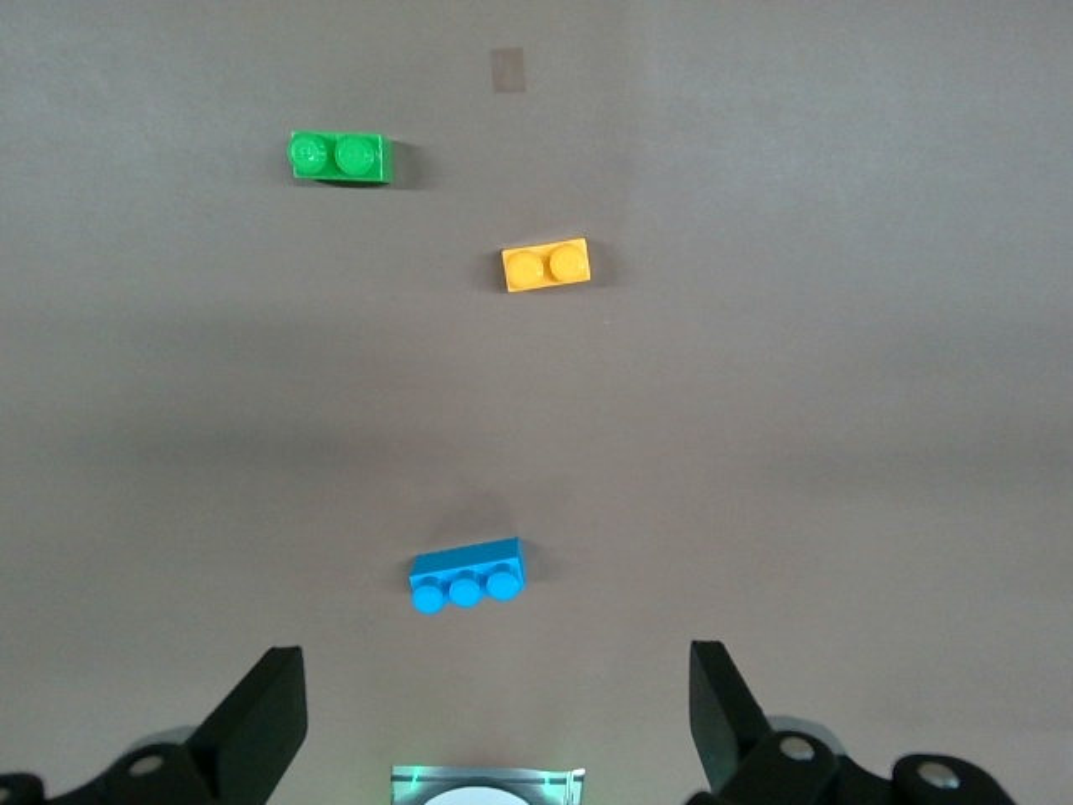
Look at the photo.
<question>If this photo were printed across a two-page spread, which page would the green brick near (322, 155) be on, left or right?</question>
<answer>left</answer>
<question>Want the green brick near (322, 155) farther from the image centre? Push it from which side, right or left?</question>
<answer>right</answer>
